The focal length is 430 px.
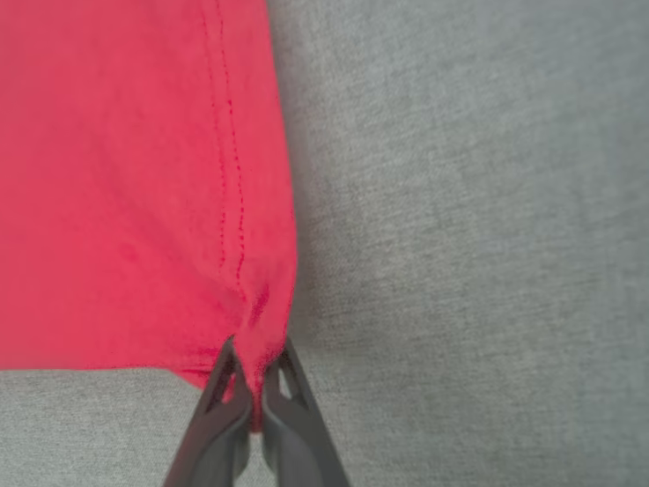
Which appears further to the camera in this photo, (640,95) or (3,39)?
(3,39)

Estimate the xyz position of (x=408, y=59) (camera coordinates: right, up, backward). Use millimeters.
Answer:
(20, 46, -122)

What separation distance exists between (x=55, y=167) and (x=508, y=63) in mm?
137

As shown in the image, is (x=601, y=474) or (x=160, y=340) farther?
(x=160, y=340)

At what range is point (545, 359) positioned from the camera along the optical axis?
10.5 cm

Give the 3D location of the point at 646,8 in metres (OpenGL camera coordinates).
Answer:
(0.065, 0.047, -0.103)

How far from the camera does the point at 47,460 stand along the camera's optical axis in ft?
0.518

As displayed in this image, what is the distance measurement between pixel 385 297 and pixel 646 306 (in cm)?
5.5

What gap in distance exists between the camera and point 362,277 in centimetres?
12.3

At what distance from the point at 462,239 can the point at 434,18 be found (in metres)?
0.055

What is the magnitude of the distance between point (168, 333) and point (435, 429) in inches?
3.19

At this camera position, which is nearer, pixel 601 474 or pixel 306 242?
pixel 601 474

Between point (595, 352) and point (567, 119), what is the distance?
51mm

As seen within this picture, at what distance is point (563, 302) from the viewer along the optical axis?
0.105 m

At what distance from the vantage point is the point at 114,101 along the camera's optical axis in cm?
13.3

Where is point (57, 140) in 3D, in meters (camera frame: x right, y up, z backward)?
(-0.090, 0.036, -0.141)

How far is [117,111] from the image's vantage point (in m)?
0.133

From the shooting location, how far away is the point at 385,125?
123mm

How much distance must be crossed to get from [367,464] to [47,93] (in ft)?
0.517

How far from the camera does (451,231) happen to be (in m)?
0.114

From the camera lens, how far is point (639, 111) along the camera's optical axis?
10.2cm
